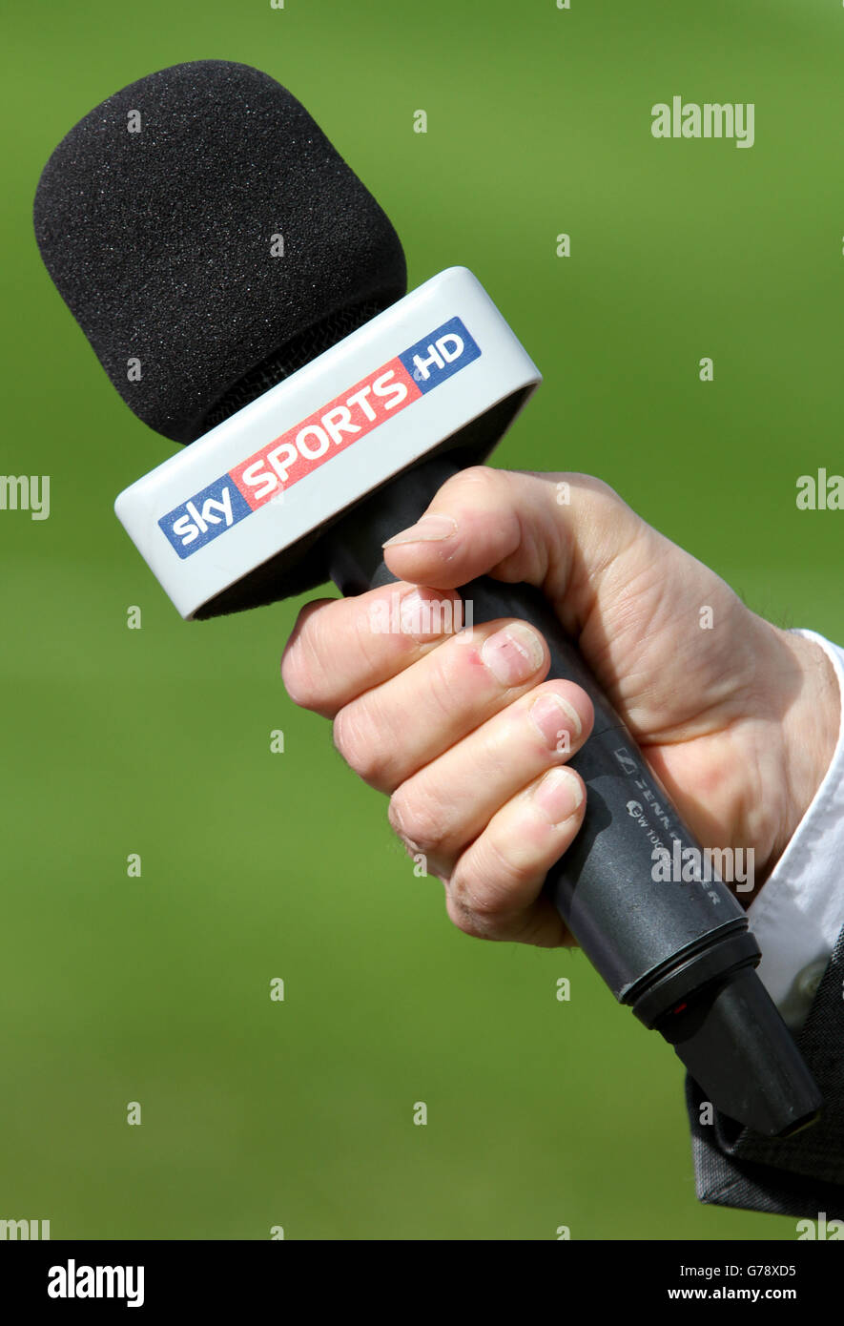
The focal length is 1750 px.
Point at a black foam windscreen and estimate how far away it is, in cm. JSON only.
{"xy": [210, 240], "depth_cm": 40.8}
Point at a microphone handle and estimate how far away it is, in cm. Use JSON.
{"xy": [613, 863], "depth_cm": 38.8}
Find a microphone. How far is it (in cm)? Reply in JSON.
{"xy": [360, 459], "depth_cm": 39.1}
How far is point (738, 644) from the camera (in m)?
0.50
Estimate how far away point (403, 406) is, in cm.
39.1
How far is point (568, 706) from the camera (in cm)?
39.9
